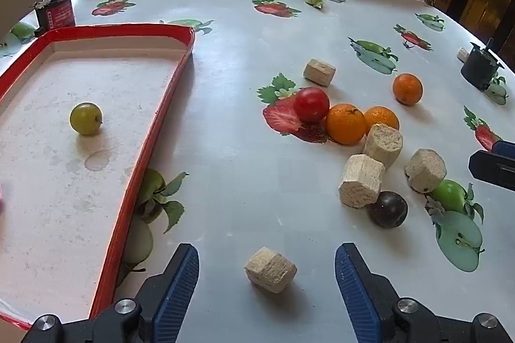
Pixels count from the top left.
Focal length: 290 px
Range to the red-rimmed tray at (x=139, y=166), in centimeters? approx. 16.2 centimeters
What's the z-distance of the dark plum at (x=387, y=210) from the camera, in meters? approx. 0.180 meters
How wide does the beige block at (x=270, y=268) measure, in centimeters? approx. 2.6 centimeters
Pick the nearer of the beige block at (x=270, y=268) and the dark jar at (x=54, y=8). the beige block
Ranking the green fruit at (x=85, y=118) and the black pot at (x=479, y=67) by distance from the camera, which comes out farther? the black pot
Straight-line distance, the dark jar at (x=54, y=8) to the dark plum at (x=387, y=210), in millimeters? approx. 458 millimeters
